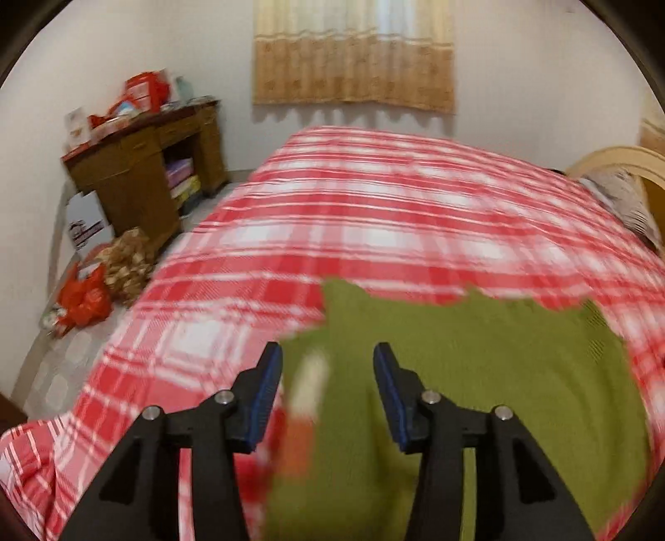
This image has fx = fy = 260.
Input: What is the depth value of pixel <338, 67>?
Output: 129.5 cm
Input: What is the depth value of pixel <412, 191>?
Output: 44.2 cm
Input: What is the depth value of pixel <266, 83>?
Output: 141.5 cm
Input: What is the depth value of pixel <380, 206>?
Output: 37.9 cm
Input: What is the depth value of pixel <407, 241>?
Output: 30.9 cm
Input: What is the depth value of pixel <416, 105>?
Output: 142.9 cm
